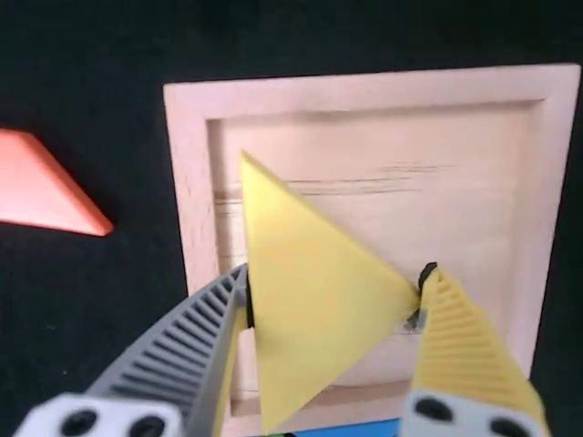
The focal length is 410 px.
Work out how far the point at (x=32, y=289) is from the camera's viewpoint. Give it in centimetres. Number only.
13.0
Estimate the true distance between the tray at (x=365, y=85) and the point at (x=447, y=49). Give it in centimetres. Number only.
2.8
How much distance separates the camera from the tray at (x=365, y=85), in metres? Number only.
0.118
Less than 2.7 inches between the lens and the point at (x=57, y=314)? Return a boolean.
false
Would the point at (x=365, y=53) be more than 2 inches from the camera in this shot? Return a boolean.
true
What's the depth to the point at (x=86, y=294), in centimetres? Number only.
13.2
